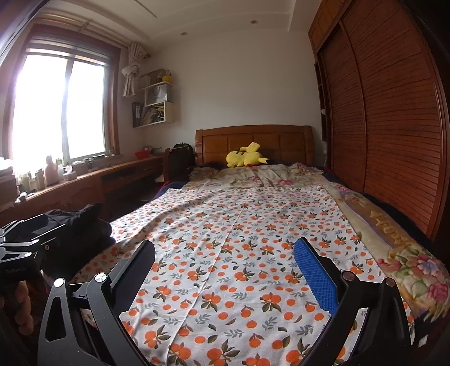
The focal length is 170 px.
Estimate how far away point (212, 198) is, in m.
1.156
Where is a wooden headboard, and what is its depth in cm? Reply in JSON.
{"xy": [283, 142], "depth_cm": 197.5}
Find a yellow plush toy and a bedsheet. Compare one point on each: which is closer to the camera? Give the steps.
Yellow plush toy: at (249, 156), depth ~ 189.3 cm
Bedsheet: at (225, 294), depth ~ 37.0 cm
Comparison: 37.0 < 189.3
Closer: bedsheet
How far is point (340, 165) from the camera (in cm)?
135.8
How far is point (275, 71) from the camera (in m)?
1.813
